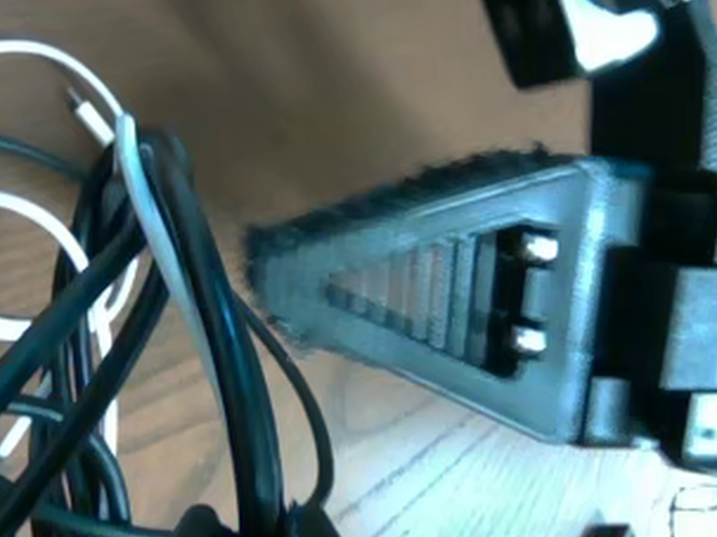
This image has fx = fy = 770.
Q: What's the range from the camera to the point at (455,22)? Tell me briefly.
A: The estimated depth of the point at (455,22) from the camera is 55.4 cm.
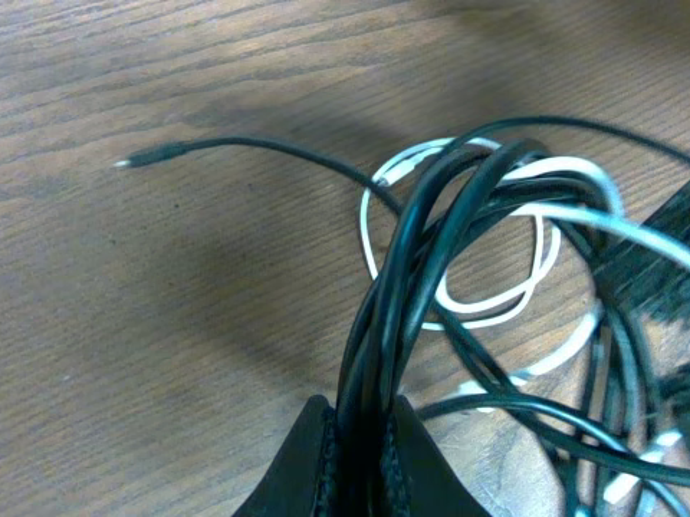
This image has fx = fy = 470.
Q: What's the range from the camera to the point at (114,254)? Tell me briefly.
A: The estimated depth of the point at (114,254) from the camera is 22.0 cm.
